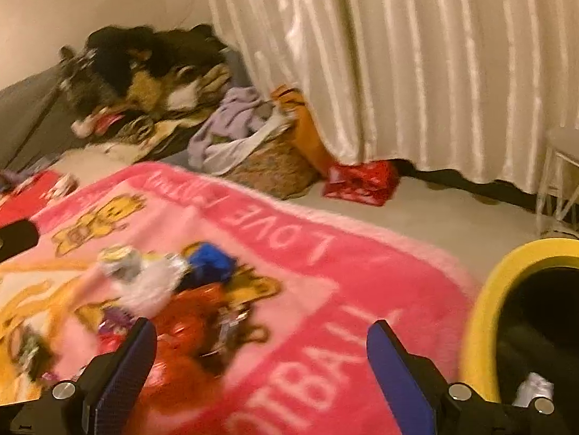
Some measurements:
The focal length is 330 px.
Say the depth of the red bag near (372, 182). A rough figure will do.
140 cm.
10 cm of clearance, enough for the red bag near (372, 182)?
Nope.
